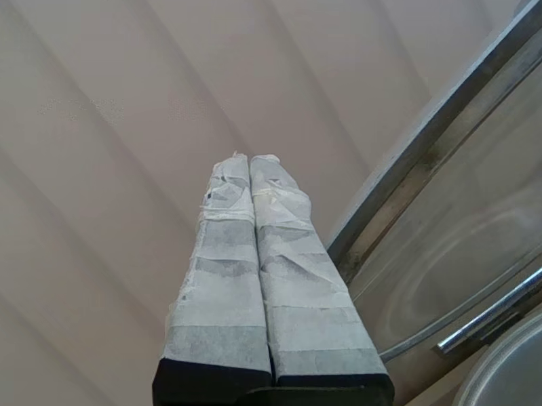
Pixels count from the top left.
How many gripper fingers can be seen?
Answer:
Two fingers.
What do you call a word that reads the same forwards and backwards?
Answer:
It is called a palindrome.
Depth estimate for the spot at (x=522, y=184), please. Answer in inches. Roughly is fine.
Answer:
16 inches
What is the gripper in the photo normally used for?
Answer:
It is used for grasping and moving objects.
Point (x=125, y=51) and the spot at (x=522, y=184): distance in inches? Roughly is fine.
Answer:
13 inches
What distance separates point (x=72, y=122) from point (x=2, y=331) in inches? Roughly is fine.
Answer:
7 inches
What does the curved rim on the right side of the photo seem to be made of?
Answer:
It seems to be made of shiny metal.
